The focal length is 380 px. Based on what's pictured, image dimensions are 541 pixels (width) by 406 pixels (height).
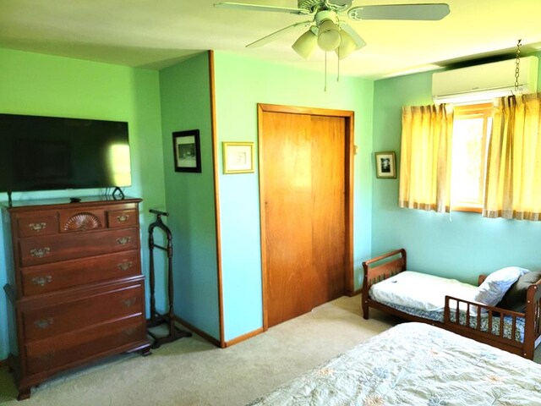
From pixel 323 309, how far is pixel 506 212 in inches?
77.3

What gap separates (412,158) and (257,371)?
2577 millimetres

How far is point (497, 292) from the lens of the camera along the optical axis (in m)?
2.92

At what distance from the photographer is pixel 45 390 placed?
2695 millimetres

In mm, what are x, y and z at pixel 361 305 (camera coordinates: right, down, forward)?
(980, 1107, 4105)

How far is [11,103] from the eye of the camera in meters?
2.90

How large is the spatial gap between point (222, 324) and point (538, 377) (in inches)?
87.5

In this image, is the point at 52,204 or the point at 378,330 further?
the point at 378,330

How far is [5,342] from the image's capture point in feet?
9.91

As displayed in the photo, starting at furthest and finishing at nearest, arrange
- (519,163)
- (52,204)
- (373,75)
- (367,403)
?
(373,75), (519,163), (52,204), (367,403)

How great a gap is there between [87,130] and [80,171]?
33 centimetres

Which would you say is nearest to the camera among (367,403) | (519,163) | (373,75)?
(367,403)

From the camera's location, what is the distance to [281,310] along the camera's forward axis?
373 cm

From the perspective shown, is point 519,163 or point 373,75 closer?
point 519,163

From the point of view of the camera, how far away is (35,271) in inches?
104

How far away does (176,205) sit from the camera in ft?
11.9

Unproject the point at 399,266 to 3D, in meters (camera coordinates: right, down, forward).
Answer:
(1.42, 0.70, 4.19)

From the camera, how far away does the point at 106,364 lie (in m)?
3.02

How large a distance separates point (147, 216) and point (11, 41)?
1.73 m

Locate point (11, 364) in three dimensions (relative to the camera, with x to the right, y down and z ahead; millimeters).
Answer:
(-1961, 1225, 2883)

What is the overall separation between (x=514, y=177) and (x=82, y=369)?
12.7 ft

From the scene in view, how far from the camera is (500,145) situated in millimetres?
3330

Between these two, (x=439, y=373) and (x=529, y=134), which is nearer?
(x=439, y=373)
